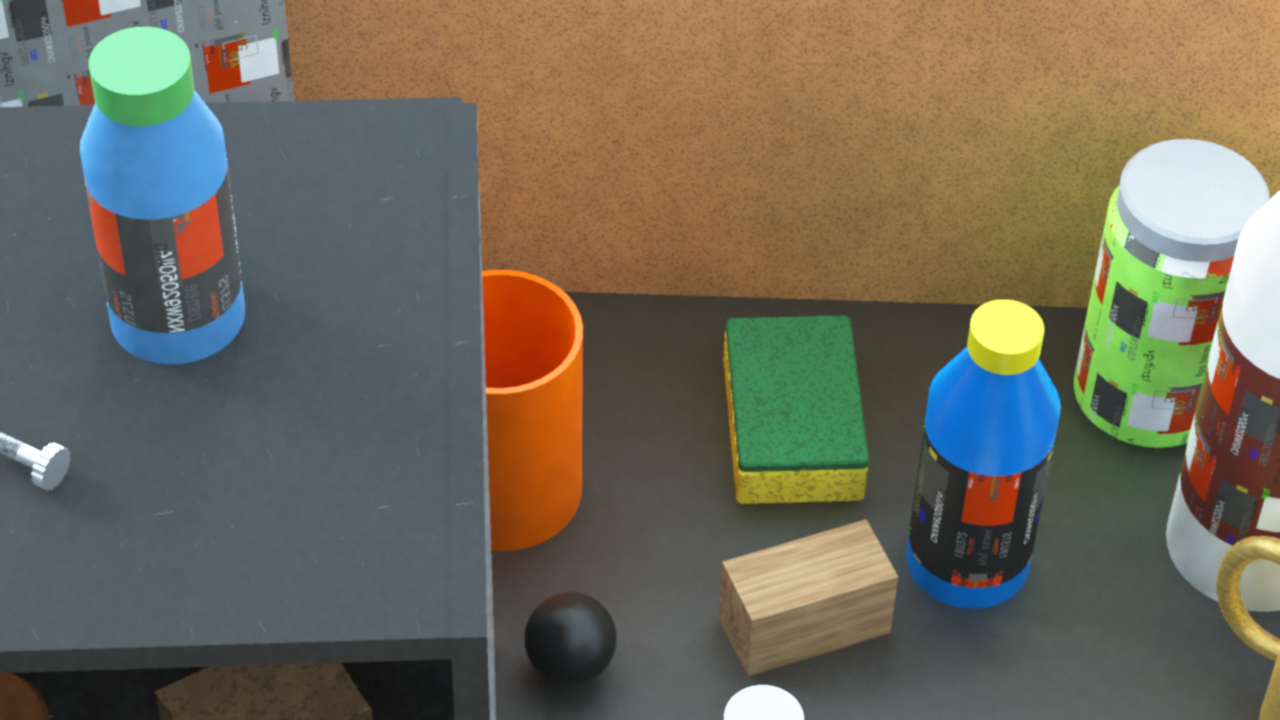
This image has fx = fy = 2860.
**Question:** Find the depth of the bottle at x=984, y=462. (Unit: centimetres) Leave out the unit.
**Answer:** 119

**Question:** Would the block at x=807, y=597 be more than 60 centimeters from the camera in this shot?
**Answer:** Yes

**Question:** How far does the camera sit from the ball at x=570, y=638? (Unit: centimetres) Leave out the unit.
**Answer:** 121

